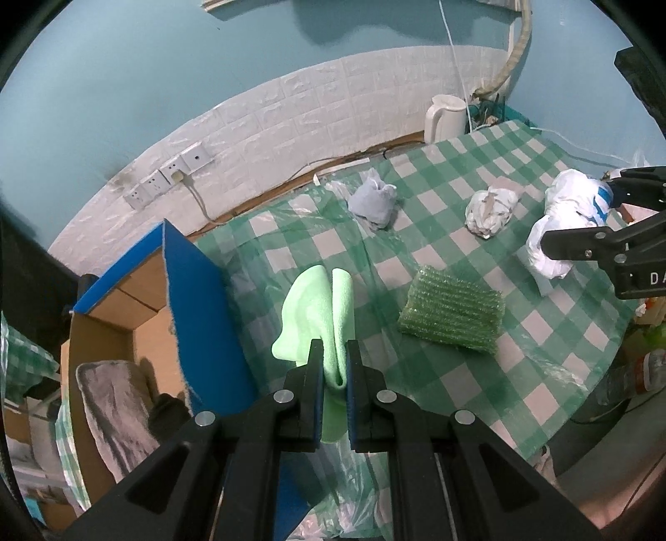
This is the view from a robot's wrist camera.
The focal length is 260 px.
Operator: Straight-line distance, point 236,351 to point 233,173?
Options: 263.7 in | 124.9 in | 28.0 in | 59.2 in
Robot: 28.0 in
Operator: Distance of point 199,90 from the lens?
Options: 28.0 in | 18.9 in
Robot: 18.9 in
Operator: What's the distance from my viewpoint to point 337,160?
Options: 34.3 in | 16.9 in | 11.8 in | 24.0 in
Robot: 34.3 in
